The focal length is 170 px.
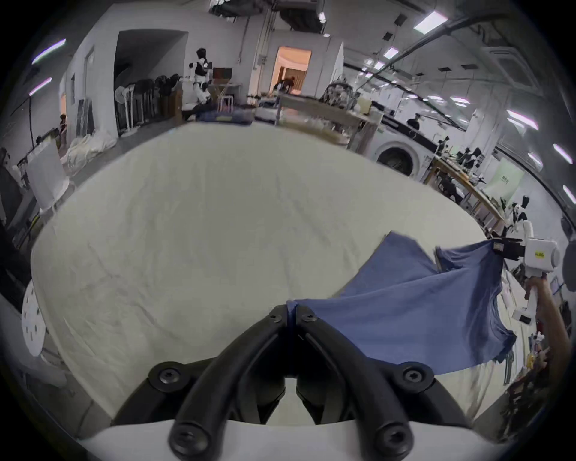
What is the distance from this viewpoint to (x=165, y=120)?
2.736 metres

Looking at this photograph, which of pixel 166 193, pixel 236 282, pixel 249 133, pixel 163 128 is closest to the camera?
pixel 236 282

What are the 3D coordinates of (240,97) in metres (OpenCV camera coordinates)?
(-1.535, -4.319, 4.302)

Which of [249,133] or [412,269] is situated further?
[249,133]

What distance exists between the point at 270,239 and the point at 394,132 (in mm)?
1401

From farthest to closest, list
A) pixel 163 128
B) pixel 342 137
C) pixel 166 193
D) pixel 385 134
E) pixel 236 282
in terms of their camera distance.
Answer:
pixel 163 128
pixel 342 137
pixel 385 134
pixel 166 193
pixel 236 282

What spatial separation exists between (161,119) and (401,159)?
15.835 ft

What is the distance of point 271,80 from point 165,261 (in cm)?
670.2

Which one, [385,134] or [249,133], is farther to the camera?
[385,134]

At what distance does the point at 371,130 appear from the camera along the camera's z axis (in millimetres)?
1162

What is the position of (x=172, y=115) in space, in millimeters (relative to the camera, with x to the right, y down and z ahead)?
(-2844, -2849, 2947)

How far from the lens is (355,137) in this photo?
1.434 metres

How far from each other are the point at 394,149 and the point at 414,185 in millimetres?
635

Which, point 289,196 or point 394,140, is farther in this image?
point 394,140

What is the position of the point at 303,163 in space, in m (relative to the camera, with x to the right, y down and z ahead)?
(0.050, -0.224, 0.533)

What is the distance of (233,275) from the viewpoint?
233mm

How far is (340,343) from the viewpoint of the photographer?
0.071 m

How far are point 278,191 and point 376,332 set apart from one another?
33.7cm

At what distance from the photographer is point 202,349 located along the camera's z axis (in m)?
0.157

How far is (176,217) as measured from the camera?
0.890 feet

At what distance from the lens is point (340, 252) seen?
30.9 cm

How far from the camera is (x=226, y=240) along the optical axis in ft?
0.878
